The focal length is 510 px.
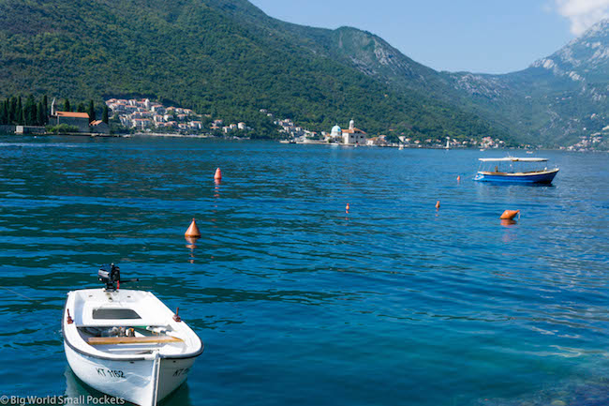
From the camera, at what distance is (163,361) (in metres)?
10.0

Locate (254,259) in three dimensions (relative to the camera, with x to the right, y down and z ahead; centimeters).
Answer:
(-233, 262, 2359)

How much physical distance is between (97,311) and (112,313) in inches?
15.1

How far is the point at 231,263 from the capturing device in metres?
22.5

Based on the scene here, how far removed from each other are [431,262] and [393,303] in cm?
714

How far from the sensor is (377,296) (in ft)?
61.4

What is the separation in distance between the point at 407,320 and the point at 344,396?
5.45 metres

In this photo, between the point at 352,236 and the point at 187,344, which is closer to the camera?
the point at 187,344

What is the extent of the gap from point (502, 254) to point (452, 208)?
1880cm

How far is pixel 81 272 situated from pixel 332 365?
11950 millimetres

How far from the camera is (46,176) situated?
174ft

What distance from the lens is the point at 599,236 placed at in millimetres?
34344

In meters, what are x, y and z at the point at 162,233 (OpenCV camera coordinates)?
(-7.87, 1.71, 28.11)

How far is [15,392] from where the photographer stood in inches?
430

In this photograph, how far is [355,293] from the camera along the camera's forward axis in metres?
19.0

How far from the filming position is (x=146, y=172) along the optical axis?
209 ft

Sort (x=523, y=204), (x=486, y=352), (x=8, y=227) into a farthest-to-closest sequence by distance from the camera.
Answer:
(x=523, y=204) > (x=8, y=227) > (x=486, y=352)

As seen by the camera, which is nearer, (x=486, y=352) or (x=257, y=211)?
(x=486, y=352)

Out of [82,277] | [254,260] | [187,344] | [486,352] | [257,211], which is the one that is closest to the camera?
[187,344]

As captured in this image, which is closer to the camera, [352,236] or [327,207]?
[352,236]

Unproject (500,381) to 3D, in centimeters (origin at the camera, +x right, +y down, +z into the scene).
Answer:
(486, 441, 1257)

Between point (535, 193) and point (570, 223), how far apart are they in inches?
989

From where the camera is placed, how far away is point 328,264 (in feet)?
75.6
